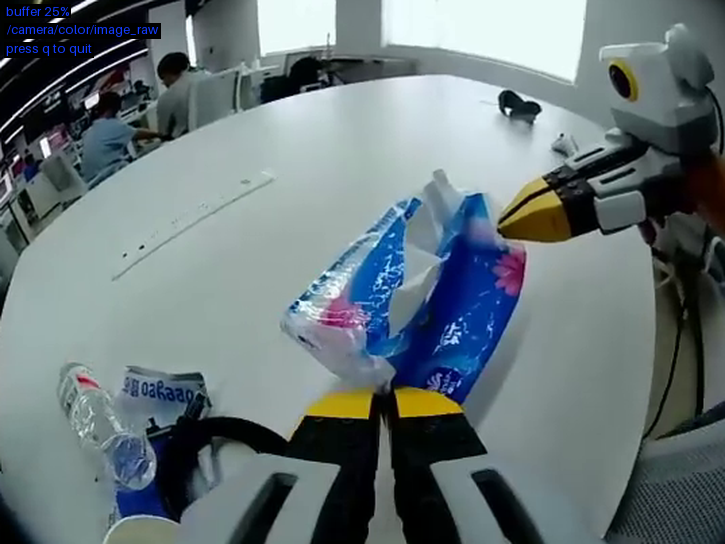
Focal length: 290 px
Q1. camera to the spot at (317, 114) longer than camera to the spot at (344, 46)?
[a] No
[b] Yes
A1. [a] No

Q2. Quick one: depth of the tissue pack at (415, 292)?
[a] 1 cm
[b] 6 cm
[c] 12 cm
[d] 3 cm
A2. [c] 12 cm

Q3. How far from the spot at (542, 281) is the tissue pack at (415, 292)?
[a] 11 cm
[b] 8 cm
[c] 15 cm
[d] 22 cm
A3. [d] 22 cm

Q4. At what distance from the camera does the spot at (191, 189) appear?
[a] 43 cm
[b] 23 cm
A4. [a] 43 cm

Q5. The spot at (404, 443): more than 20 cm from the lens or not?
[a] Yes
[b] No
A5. [b] No

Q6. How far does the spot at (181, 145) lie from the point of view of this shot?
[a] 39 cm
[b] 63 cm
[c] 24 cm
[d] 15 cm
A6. [b] 63 cm

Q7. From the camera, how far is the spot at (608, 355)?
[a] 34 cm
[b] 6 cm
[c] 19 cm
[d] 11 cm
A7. [c] 19 cm

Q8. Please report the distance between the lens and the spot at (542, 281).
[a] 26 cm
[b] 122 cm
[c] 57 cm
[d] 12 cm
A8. [a] 26 cm

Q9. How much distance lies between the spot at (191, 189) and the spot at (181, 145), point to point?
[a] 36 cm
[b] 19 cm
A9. [a] 36 cm

